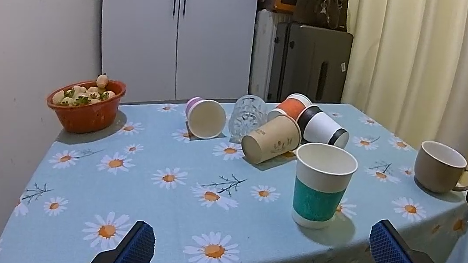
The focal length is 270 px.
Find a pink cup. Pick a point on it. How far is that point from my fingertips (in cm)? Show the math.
Where the fingertips would meet: pixel (263, 219), depth: about 13.1 cm
Pink cup: pixel (204, 116), depth: about 50.2 cm
Forward = object depth - fingertip depth = 50.2 - 13.1 = 37.1 cm
Right of the fingertips: about -11.2 cm
Down from the fingertips: about -9.5 cm
Total distance = sqrt(forward^2 + right^2 + down^2) = sqrt(37.1^2 + (-11.2)^2 + (-9.5)^2) = 39.9 cm
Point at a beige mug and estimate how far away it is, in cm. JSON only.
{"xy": [440, 167], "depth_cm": 39.7}
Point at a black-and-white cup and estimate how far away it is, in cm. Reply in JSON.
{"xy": [324, 126], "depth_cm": 50.5}
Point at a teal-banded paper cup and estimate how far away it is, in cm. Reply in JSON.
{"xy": [322, 186], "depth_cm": 29.4}
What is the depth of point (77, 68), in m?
1.128
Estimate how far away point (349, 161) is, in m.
0.327
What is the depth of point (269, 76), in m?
1.654
